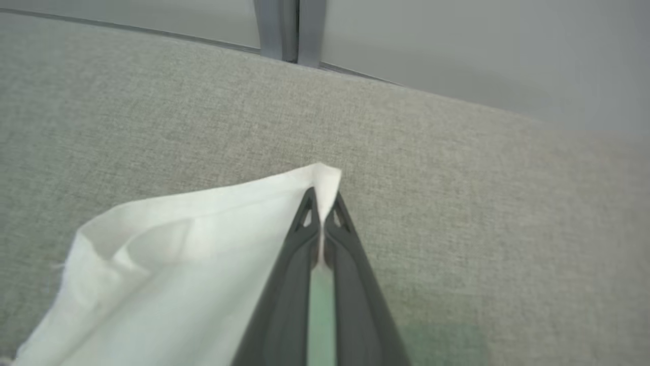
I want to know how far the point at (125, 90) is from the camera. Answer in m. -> Approximately 0.132 metres
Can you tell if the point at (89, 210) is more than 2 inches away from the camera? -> Yes
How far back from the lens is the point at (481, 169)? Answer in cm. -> Approximately 14.5 centimetres
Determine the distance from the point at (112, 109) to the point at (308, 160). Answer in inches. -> Approximately 4.2 inches
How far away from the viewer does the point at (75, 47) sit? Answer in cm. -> Approximately 14.1 centimetres
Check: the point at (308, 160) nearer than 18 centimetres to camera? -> Yes
